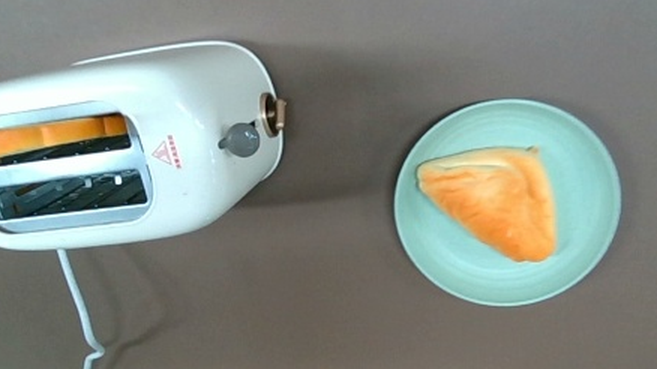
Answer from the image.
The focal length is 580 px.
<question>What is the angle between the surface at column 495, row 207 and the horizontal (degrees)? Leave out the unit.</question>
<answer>7</answer>
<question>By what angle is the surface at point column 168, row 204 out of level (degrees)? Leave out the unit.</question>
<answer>4</answer>
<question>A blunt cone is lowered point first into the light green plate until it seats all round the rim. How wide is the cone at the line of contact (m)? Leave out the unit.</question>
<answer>0.192</answer>
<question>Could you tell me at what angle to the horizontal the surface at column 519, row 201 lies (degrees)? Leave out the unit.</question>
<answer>26</answer>
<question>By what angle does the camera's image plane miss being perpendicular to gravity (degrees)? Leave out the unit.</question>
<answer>21</answer>
